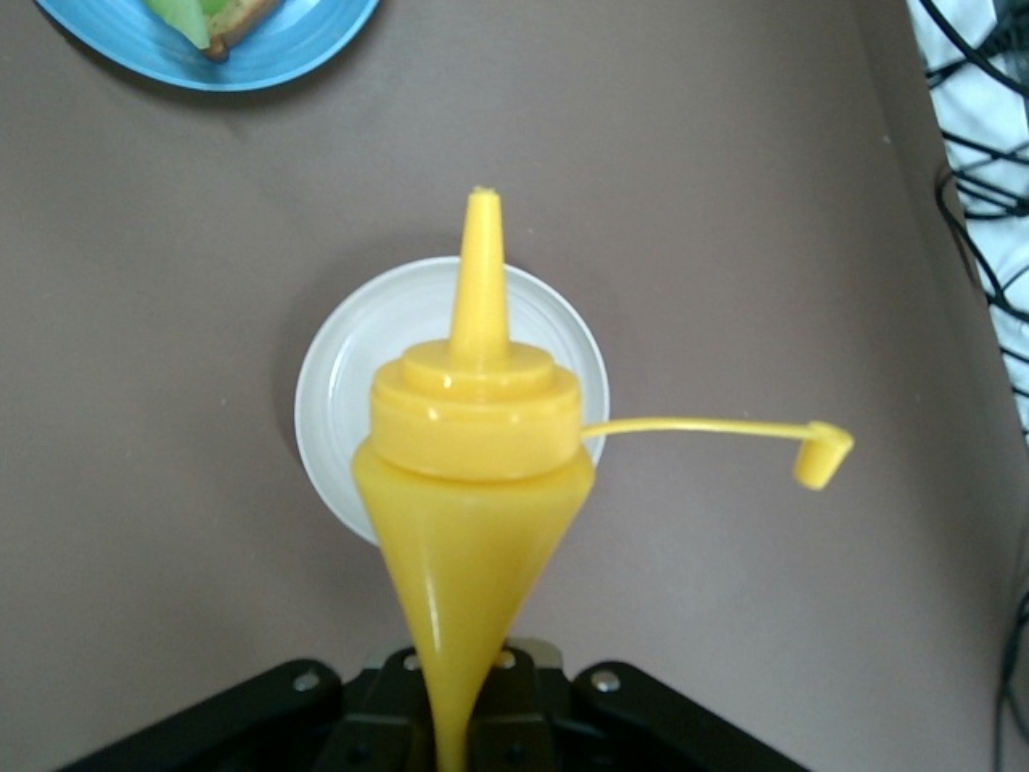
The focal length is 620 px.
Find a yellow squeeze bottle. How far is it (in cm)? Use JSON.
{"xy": [473, 467], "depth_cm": 9.9}
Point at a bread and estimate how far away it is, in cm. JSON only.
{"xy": [230, 24], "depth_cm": 31.6}
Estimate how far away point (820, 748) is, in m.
0.565
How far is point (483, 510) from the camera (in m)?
0.099
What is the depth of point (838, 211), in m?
0.448
